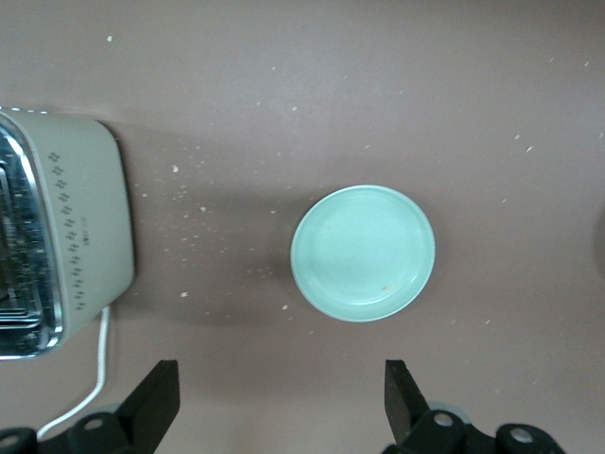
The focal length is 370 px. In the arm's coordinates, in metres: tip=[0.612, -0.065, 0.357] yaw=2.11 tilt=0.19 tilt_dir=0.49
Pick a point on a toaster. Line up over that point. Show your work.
Toaster: at (66, 235)
Spot straight below the gripper: (300, 205)
Offset right in the image ≈ -0.231 m
Offset up in the image ≈ 0.006 m (as if seen from straight overhead; perspective puts the point's pixel below the landing spot)
Image right, in the arm's axes = (cos(yaw), sin(yaw)) = (cos(2.11), sin(2.11)) = (-0.513, 0.858)
Image up, in the arm's axes = (-sin(yaw), cos(yaw)) = (-0.858, -0.513)
Move = offset right × image right + offset up × image up = -0.231 × (-0.513, 0.858) + 0.006 × (-0.858, -0.513) = (0.113, -0.201) m
Target = tip + move = (0.612, -0.065) + (0.113, -0.201) = (0.725, -0.266) m
Length of the move = √(0.113² + (-0.201)²) = 0.231 m
Already lined up (within 0.02 m)? 0.231 ≥ 0.02, so no
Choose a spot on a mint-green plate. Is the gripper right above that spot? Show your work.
Mint-green plate: at (362, 254)
Spot straight below the gripper: (300, 205)
Offset right in the image ≈ 0.088 m
Offset up in the image ≈ -0.073 m
Image right, in the arm's axes = (cos(yaw), sin(yaw)) = (cos(2.11), sin(2.11)) = (-0.513, 0.858)
Image up, in the arm's axes = (-sin(yaw), cos(yaw)) = (-0.858, -0.513)
Move = offset right × image right + offset up × image up = 0.088 × (-0.513, 0.858) + (-0.073) × (-0.858, -0.513) = (0.017, 0.113) m
Target = tip + move = (0.612, -0.065) + (0.017, 0.113) = (0.629, 0.048) m
Length of the move = √(0.017² + 0.113²) = 0.114 m
Lined up (within 0.02 m)? 0.114 ≥ 0.02, so no
